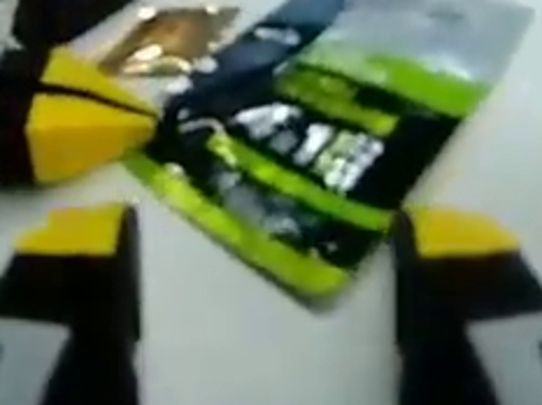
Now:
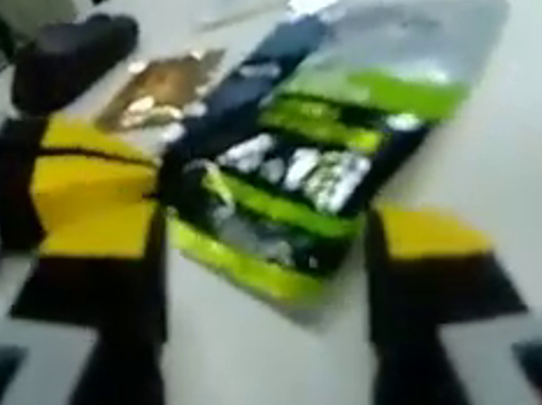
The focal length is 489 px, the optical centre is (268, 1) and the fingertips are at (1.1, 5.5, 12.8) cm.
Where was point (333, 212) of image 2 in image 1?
[343, 192]
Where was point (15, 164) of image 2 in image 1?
[11, 98]
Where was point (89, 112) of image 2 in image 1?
[92, 53]
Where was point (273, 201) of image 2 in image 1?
[282, 173]
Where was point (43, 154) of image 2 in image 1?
[41, 91]
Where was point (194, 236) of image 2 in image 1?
[195, 199]
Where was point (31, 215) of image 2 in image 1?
[23, 154]
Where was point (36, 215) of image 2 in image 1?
[28, 155]
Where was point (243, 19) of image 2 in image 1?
out of view
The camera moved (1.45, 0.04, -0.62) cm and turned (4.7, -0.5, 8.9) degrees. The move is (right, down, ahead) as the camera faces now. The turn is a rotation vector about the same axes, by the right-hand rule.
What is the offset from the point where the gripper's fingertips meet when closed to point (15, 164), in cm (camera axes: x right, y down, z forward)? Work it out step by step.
Same point in image 1: (11, 98)
Lens distortion: too large to triangulate
Depth ≈ 17.1 cm
Right of the camera ≈ -10.3 cm
Down from the camera ≈ 6.6 cm
Offset = (right, down, depth) - fingertips = (-10.3, 6.6, 17.1) - (1.1, 5.5, 12.8) = (-11.4, 1.1, 4.3) cm
If I closed now, would that point be between the fingertips? no
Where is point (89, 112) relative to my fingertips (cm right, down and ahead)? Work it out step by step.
Same point in image 1: (92, 53)
Lens distortion: too large to triangulate
Depth ≈ 26.4 cm
Right of the camera ≈ -10.4 cm
Down from the camera ≈ 6.4 cm
Offset = (right, down, depth) - fingertips = (-10.4, 6.4, 26.4) - (1.1, 5.5, 12.8) = (-11.5, 0.9, 13.6) cm
If I closed now, would that point be between the fingertips? no
